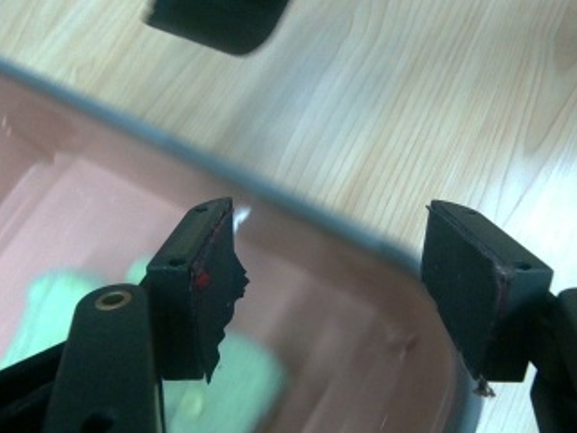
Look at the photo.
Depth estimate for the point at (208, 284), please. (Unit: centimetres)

8.4 cm

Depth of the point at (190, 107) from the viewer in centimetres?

25.3 cm

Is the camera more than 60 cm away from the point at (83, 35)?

no

